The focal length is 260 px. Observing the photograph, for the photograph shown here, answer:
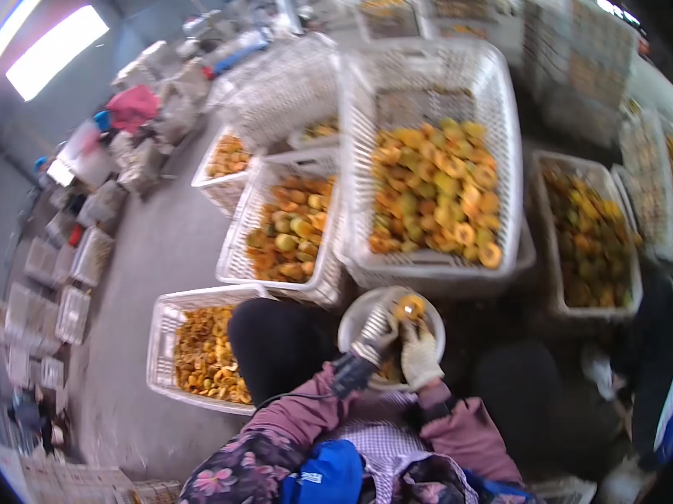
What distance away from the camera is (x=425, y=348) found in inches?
14.76

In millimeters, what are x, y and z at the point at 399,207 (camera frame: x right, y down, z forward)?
(168, -120, 671)

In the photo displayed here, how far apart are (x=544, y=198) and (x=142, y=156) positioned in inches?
124.21

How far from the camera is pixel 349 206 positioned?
53.7cm

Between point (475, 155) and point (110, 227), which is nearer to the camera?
point (475, 155)

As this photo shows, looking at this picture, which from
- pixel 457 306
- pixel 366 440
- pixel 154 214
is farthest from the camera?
pixel 154 214

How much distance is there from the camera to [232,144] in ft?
3.669

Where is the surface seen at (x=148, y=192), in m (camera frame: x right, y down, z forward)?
(-1.641, -0.535, 1.775)

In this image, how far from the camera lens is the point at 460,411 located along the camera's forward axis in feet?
0.992

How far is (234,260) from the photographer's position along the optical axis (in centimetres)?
80.8

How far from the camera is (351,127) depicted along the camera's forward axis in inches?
19.83

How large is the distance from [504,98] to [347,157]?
370mm

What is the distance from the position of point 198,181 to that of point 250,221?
40.7 centimetres

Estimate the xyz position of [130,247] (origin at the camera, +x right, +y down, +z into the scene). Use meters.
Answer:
(-1.630, -0.050, 1.564)

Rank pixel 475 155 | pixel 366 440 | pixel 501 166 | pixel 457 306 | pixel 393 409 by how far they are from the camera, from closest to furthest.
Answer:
pixel 366 440, pixel 393 409, pixel 501 166, pixel 475 155, pixel 457 306

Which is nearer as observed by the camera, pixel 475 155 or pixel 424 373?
pixel 424 373

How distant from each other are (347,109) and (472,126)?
1.229 feet

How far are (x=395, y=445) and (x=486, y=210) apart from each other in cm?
51.1

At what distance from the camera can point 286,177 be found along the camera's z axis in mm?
994

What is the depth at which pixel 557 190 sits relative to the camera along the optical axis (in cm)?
59.0

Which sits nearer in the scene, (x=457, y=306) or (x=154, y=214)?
(x=457, y=306)

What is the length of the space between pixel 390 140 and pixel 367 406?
65.9 centimetres

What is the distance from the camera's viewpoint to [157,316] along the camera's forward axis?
2.467 feet
